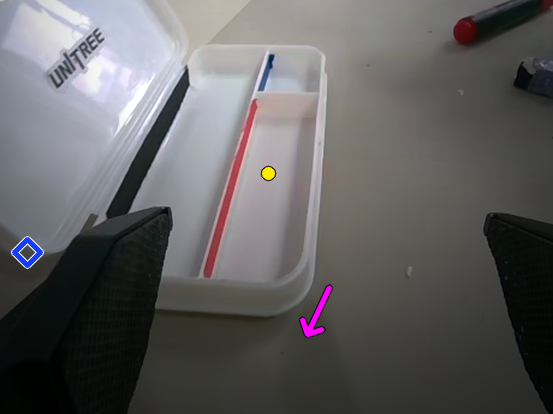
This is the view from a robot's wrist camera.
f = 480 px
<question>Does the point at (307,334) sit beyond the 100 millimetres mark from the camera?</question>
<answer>yes</answer>
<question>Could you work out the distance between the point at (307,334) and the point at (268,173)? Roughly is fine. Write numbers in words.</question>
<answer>ninety-four millimetres</answer>
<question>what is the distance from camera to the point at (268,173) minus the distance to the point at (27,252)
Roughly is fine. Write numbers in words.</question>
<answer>seventy-three millimetres</answer>
